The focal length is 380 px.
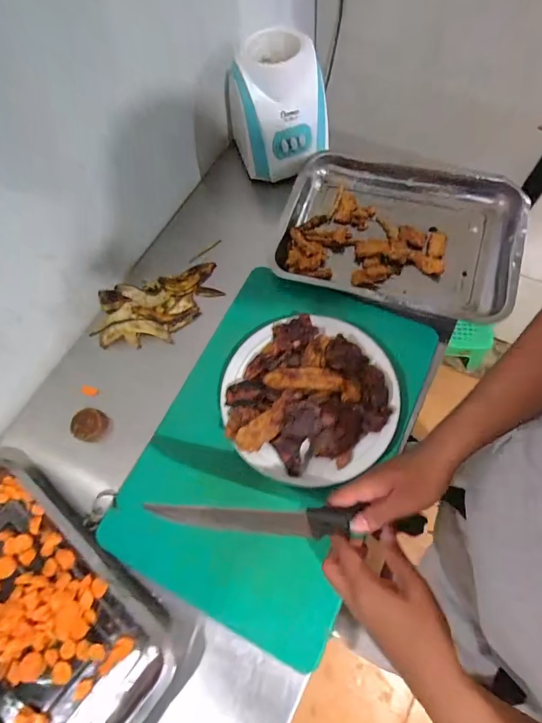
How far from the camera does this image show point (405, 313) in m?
0.537

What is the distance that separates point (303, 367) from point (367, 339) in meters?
0.113

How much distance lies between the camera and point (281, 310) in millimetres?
547

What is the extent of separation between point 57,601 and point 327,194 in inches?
27.01

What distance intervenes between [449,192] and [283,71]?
0.301 meters

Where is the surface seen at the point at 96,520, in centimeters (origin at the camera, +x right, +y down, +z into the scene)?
(-22.1, 20.1, 48.0)

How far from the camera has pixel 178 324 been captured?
564 millimetres

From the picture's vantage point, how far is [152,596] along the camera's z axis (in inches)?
17.52

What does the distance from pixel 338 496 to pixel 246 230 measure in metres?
0.496

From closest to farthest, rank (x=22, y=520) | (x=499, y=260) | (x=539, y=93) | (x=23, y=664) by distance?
(x=23, y=664) < (x=22, y=520) < (x=499, y=260) < (x=539, y=93)

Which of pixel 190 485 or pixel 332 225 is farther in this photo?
pixel 332 225

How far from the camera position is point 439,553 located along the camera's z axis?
0.487m

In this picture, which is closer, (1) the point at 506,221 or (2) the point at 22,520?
(2) the point at 22,520

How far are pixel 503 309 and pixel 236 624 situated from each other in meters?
0.511

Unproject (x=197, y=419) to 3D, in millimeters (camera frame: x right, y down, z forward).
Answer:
(-102, 81, 522)

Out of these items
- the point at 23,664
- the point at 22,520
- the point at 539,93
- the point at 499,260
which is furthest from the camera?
the point at 539,93

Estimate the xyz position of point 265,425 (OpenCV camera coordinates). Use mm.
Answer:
(-6, 76, 451)

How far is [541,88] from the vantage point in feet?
2.246

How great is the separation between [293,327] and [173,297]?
7.64 inches

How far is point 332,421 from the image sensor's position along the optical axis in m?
0.437

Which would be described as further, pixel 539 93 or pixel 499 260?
pixel 539 93

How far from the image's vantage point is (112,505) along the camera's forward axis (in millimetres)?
468

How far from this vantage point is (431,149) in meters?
0.792
